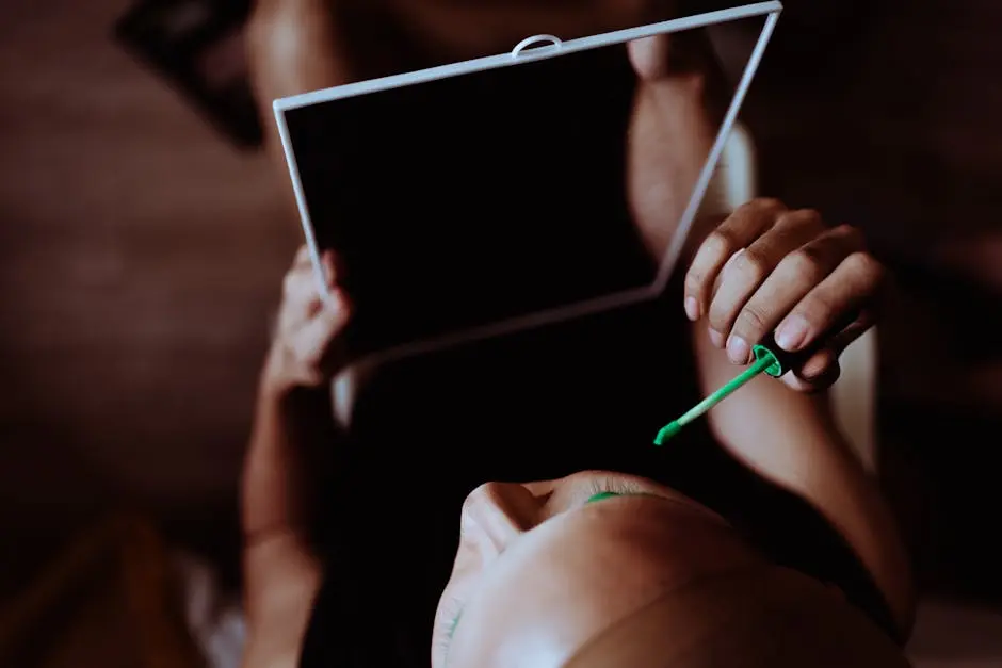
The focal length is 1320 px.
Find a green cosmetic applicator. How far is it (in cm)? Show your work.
Position in the image: (760, 364)
Edges: (655, 439), (812, 351)
Span in pixels = √((812 − 655)² + (439 − 351)²) = 180 px
Actual span ≈ 8.0 cm
Distance = focal length × actual span ÷ span in pixels = 1320 × 8.0 ÷ 180 = 58.7 cm
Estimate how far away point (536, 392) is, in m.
0.683
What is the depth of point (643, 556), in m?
0.519
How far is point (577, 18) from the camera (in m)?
0.689
